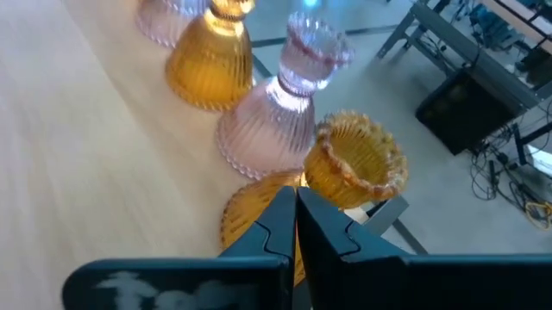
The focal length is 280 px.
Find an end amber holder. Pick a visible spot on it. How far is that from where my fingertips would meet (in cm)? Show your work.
Where the fingertips would meet: pixel (302, 201), depth ~ 10.9 cm
End amber holder: pixel (210, 64), depth ~ 19.3 cm
Ahead = object depth - fingertip depth = 19.3 - 10.9 = 8.4 cm
Right of the fingertips ~ -5.5 cm
Down from the fingertips ~ -8.0 cm
Straight-line distance = sqrt(ahead**2 + right**2 + down**2) = sqrt(8.4**2 + (-5.5)**2 + (-8.0)**2) = 12.8 cm
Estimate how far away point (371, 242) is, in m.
0.064
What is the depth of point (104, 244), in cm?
13.4
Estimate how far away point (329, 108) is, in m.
1.929
